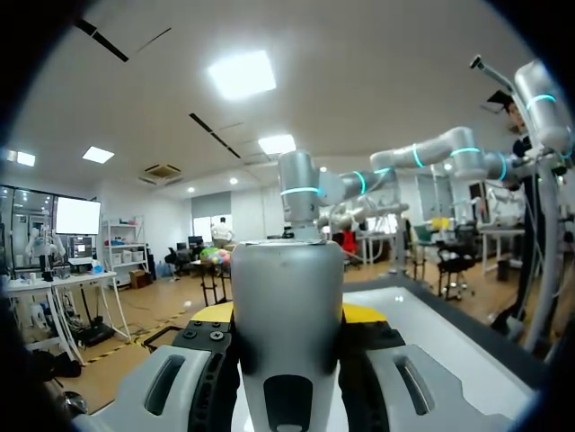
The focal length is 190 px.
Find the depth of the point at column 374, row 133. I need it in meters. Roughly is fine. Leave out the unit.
2.9

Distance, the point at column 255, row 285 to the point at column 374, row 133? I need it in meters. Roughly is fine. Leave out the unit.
3.6

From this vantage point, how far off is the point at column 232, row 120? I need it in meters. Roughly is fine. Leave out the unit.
2.3

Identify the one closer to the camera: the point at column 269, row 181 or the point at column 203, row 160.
point at column 203, row 160

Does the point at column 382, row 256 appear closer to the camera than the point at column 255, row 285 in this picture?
nope

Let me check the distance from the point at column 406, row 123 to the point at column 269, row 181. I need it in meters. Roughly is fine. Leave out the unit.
3.7

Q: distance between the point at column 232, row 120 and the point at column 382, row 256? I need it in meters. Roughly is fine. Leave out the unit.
4.4

